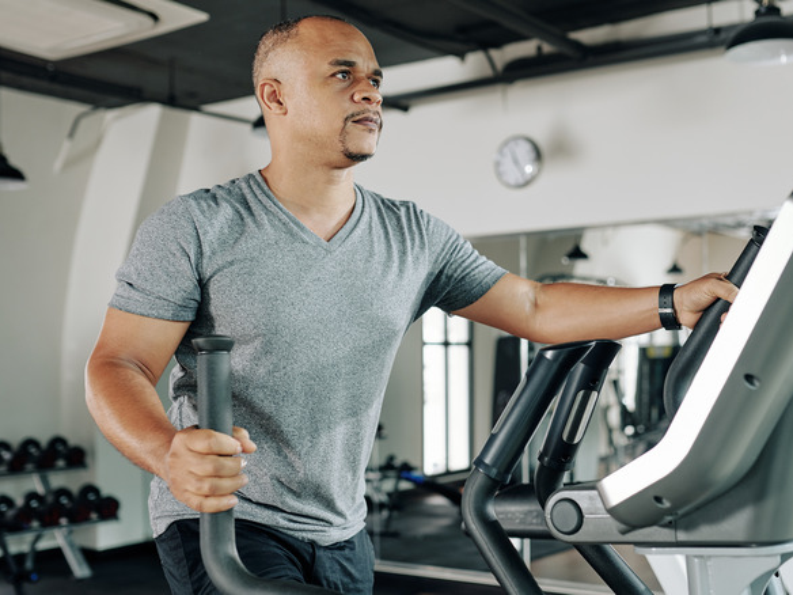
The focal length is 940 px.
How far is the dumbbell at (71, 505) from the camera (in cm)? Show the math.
Opposite edges: (49, 505), (93, 505)
Actual span ~ 27.2 cm
Span in pixels = 93 - 49 = 44 px
Distance from the camera = focal length * actual span / span in pixels = 940 * 27.2 / 44 = 581.1 cm
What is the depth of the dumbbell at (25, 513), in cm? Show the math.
Opposite edges: (39, 493), (9, 530)
Actual span ~ 28.5 cm
Span in pixels = sqrt((39 - 9)**2 + (530 - 493)**2) = 48 px
Distance from the camera = focal length * actual span / span in pixels = 940 * 28.5 / 48 = 558.1 cm
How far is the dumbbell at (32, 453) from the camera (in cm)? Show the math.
Opposite edges: (9, 461), (57, 454)
Actual span ~ 31.5 cm
Span in pixels = sqrt((57 - 9)**2 + (461 - 454)**2) = 49 px
Distance from the camera = focal length * actual span / span in pixels = 940 * 31.5 / 49 = 604.3 cm
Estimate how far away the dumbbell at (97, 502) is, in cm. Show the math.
Opposite edges: (74, 504), (120, 504)
Actual span ~ 29.3 cm
Span in pixels = 120 - 74 = 46 px
Distance from the camera = focal length * actual span / span in pixels = 940 * 29.3 / 46 = 598.7 cm
